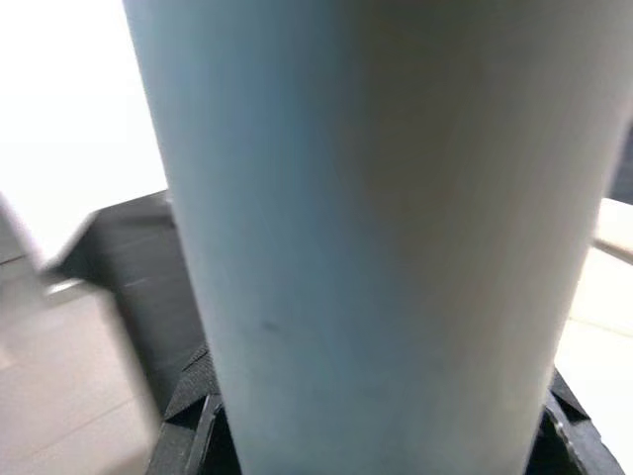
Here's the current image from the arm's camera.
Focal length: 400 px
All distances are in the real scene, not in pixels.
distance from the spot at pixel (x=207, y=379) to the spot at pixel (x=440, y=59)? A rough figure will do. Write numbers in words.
Six centimetres
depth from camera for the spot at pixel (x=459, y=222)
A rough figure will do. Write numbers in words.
Four centimetres
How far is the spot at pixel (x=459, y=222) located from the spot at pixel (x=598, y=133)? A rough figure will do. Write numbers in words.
Two centimetres
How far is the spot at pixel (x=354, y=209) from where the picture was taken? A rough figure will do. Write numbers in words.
Four centimetres
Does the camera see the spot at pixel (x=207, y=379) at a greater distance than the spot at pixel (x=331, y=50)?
Yes
